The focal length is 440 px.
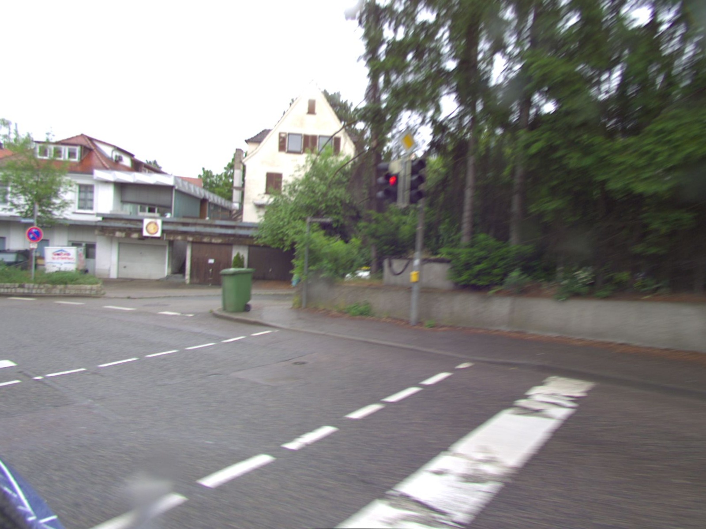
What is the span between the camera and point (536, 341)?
7.31 meters

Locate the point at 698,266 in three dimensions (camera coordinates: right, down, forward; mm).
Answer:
(5108, 36, 6404)

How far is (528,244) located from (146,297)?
1892 centimetres

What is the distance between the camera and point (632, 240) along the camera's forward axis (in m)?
6.99

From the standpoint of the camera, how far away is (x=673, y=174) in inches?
224

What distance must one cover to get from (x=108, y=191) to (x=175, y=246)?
5.89m

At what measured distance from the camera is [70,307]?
16026 millimetres

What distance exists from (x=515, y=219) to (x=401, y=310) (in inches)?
120

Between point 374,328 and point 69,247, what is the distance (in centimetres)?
2679

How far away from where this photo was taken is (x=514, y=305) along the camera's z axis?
26.1 feet

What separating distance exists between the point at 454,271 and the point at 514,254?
129 cm

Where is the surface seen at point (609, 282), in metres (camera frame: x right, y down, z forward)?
(4.17, 0.29, 7.08)

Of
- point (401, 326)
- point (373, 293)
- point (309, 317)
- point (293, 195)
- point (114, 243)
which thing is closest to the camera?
point (401, 326)

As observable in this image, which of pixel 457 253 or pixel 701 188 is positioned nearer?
pixel 701 188

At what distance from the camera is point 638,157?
5881 millimetres

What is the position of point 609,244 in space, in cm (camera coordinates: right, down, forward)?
(437, -34, 741)

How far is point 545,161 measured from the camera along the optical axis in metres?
7.09

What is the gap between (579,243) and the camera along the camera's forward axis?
26.6 feet

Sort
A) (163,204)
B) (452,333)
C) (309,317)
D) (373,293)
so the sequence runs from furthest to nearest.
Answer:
(163,204) → (309,317) → (373,293) → (452,333)

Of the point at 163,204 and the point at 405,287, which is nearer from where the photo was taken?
the point at 405,287

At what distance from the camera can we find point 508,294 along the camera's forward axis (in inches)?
317

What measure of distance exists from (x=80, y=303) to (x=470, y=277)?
1509cm

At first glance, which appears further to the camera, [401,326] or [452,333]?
[401,326]
